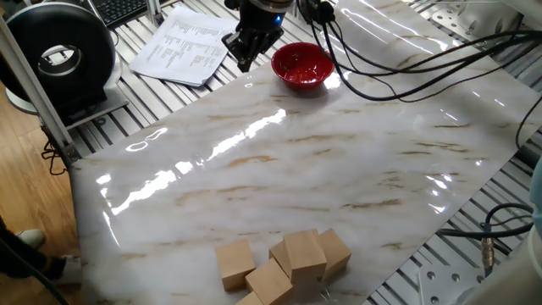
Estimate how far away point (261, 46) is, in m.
0.709
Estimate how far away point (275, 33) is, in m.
0.714
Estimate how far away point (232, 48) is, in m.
0.669
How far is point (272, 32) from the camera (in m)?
0.718
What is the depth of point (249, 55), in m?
0.719
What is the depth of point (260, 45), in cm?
70.4
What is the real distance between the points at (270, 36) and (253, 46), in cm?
4.8
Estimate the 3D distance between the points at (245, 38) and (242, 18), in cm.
3.9
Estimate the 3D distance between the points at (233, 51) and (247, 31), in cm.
4.3
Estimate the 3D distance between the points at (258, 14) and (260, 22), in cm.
1.4
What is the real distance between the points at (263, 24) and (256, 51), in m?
0.095
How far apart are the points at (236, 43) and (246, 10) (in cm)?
6.3
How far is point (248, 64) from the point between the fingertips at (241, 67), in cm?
2.1
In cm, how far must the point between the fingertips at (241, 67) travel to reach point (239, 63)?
2.2
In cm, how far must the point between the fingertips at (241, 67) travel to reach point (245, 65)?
2.2
